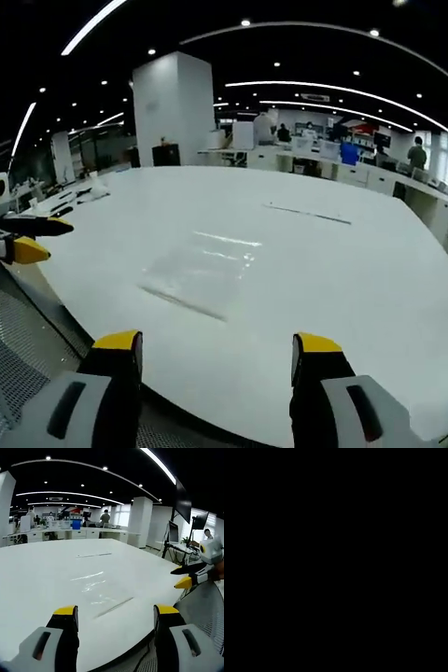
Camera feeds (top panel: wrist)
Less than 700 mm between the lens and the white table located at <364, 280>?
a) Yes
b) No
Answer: a)
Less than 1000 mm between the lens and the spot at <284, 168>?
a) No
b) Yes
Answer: a)
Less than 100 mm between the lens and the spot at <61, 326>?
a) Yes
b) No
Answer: b)
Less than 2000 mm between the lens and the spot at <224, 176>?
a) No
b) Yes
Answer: b)
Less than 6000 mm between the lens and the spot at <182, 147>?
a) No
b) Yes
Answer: b)
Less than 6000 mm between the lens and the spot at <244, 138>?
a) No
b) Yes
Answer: b)
